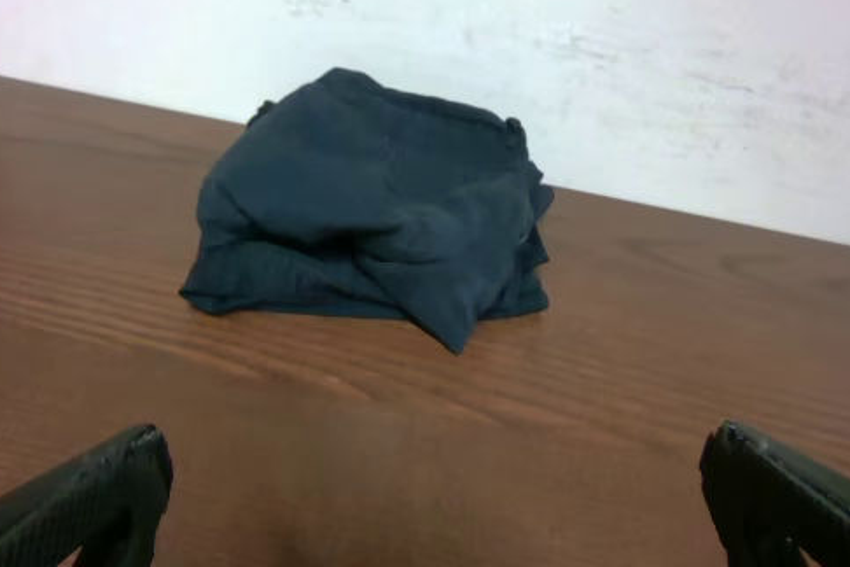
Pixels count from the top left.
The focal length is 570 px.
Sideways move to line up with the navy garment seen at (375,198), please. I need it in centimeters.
Left by 4.1 centimeters.
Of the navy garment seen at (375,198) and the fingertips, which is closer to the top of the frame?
The navy garment seen at (375,198).
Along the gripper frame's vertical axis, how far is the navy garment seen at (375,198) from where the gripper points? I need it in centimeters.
Down by 5.6 centimeters.
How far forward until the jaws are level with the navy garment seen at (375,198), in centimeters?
26.9 centimeters.
